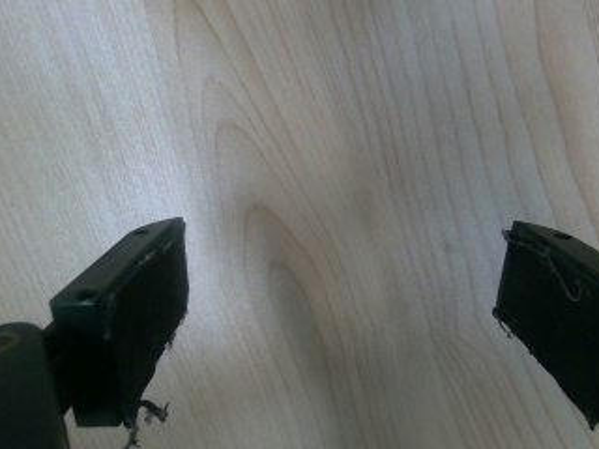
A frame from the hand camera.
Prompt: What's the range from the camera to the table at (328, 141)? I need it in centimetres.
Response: Around 14.1 centimeters.

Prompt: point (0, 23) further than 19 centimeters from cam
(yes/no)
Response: No.

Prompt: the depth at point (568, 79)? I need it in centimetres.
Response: Around 14.3 centimeters.

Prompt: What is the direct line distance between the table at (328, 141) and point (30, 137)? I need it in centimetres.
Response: Roughly 10.0 centimeters in a straight line.

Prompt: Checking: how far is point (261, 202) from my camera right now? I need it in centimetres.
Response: The depth is 14.2 centimeters.

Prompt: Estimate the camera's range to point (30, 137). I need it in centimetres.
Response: I'd estimate 13.5 centimeters.

